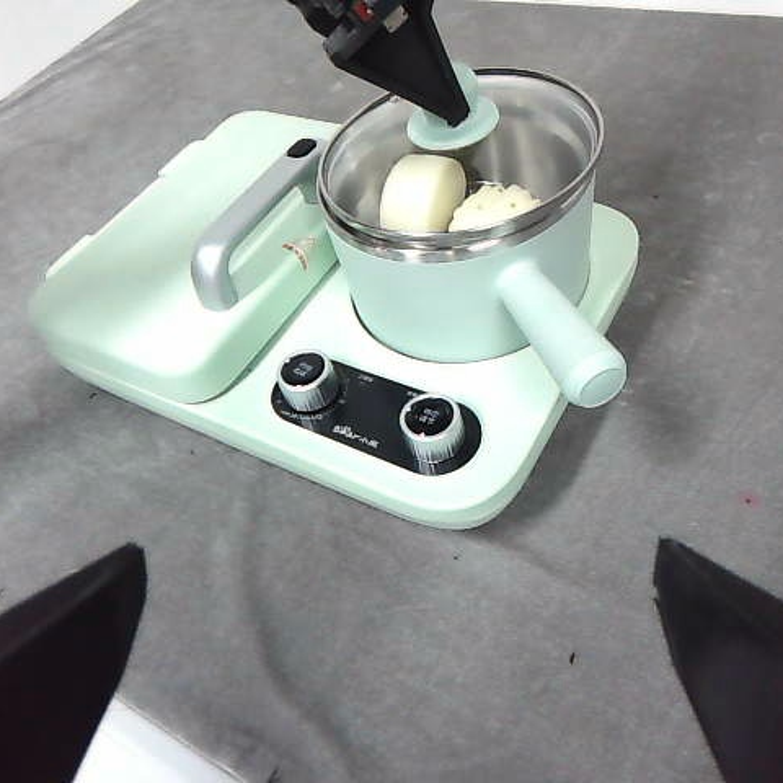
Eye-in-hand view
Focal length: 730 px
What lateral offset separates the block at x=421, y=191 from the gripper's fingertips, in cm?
Roughly 1.3 cm to the right.
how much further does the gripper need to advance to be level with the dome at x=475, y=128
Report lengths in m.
About 0.309 m along the axis.
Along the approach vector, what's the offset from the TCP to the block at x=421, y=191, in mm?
341 mm ahead.
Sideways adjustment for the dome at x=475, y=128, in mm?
That's 40 mm to the right.
